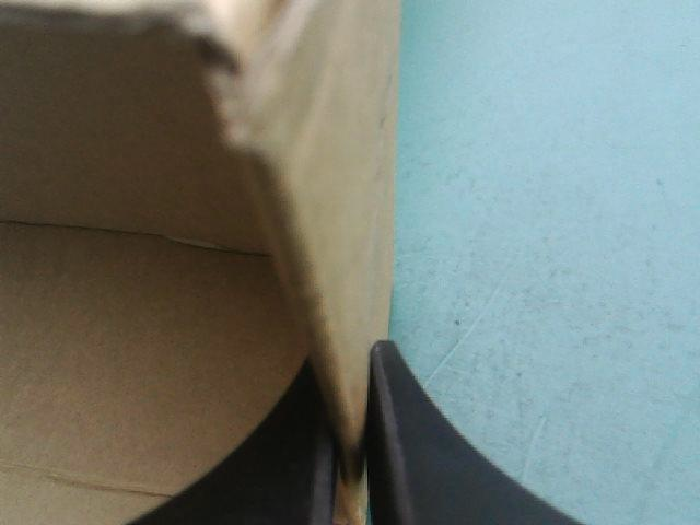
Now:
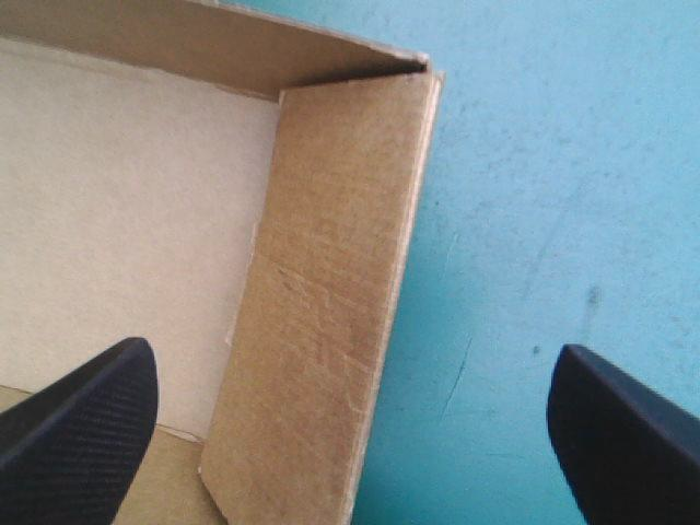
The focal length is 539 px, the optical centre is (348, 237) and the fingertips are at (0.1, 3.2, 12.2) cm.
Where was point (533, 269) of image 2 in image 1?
[648, 485]
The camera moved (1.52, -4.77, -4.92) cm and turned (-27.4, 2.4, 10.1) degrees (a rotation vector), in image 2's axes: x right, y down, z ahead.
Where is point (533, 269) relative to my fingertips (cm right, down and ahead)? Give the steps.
Match in image 1: (648, 485)
Lens distortion: small
With the camera's turn undone = (648, 485) rotated by (27.4, -2.4, -10.1) degrees = (613, 163)
Parallax in y = 163 - 269 = -106 px
Pixels from centre = 163 - 237 = -74 px
Depth = (focal length * move down - pixels from centre * move ahead) / parallax = (539 * (-4.77) - (-74) * (-4.92)) / (-106) = (-2571.03 - 364.08) / (-106) = -2935.11 / (-106) = 27.7 cm
Right of the camera = (x - centre x) * depth / focal length = (533 - 348) * 27.7 / 539 = 9.5 cm
Down from the camera = (y - centre y) * depth / focal length = (269 - 237) * 27.7 / 539 = 1.6 cm
Offset = (right, down, depth) - fingertips = (9.5, 1.6, 27.7) - (0.1, 3.2, 12.2) = (9.4, -1.6, 15.5) cm
Between the fingers? no
